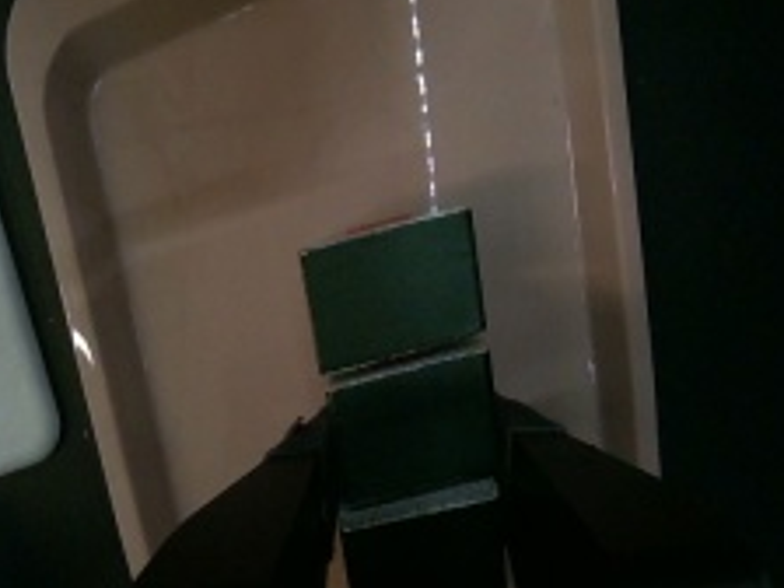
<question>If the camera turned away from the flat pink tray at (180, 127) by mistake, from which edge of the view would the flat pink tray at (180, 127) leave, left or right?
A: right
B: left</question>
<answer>B</answer>
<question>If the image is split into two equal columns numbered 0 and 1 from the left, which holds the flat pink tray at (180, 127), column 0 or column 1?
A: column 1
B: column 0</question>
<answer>B</answer>
